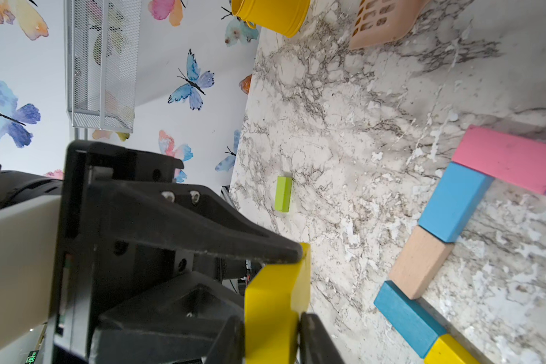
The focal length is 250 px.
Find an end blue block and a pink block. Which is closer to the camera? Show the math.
End blue block: pixel (421, 330), depth: about 21.8 cm
Pink block: pixel (520, 160), depth: about 16.6 cm
Depths: 16.6 < 21.8
Closer: pink block
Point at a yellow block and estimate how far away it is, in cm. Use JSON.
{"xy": [277, 296], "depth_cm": 8.1}
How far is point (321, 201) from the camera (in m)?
0.370
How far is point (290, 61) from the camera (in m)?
0.475
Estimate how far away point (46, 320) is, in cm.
8.9
